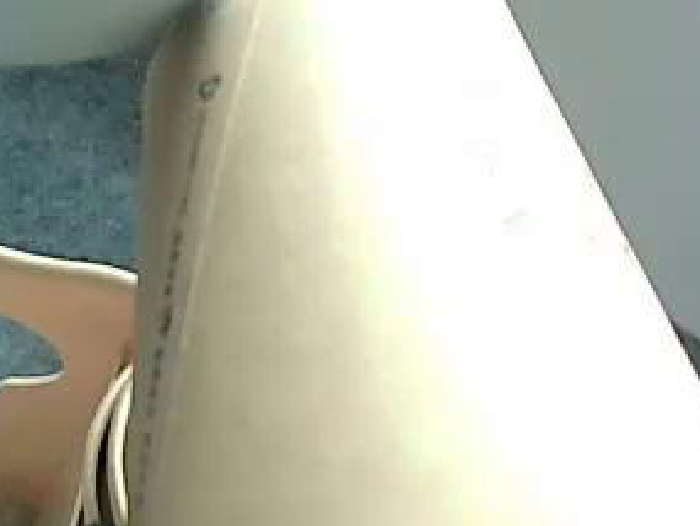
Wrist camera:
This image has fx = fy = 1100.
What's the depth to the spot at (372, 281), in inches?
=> approximately 4.2 in
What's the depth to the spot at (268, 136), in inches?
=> approximately 4.8 in
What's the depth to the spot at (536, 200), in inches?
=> approximately 4.6 in
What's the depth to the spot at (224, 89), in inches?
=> approximately 5.1 in
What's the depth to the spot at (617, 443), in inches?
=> approximately 3.8 in
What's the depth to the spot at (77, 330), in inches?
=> approximately 9.7 in
